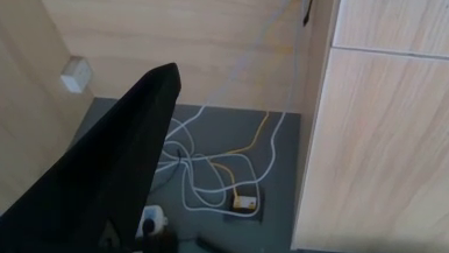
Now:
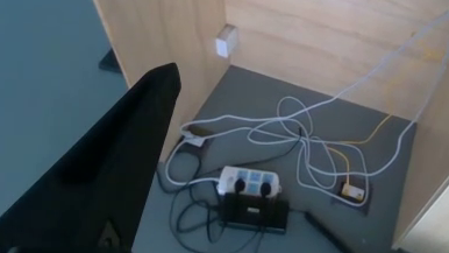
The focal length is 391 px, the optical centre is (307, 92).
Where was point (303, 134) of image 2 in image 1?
[183, 155]
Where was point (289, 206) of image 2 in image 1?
[177, 238]
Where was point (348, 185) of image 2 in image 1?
[238, 197]
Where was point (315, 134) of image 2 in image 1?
[197, 151]
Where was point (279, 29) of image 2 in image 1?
[130, 51]
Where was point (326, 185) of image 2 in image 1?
[215, 203]
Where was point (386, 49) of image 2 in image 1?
[245, 50]
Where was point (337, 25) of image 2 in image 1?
[188, 35]
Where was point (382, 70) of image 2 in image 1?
[249, 71]
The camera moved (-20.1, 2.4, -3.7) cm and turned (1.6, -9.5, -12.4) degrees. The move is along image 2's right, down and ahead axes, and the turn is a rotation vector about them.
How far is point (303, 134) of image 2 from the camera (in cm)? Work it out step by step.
In image 1: (183, 155)
Lens distortion: small
With the camera's turn undone = (183, 155) rotated by (-1.6, 9.5, 12.4) degrees = (239, 143)
Shift in x = 239 - 303 = -64 px
Pixels from centre = 239 - 307 = -68 px
Depth = (focal length × move right - pixels from centre × move ahead) / shift = (391 × (-20.1) - (-68) × (-3.7)) / (-64) = (-7859.1 - 251.6) / (-64) = -8110.7 / (-64) = 126.7 cm
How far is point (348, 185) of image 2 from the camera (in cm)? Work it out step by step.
In image 1: (238, 197)
Lens distortion: small
With the camera's turn undone = (238, 197) rotated by (-1.6, 9.5, 12.4) degrees = (281, 196)
Shift in x = 281 - 348 = -67 px
Pixels from centre = 281 - 307 = -26 px
Depth = (focal length × move right - pixels from centre × move ahead) / shift = (391 × (-20.1) - (-26) × (-3.7)) / (-67) = (-7859.1 - 96.2) / (-67) = -7955.3 / (-67) = 118.7 cm
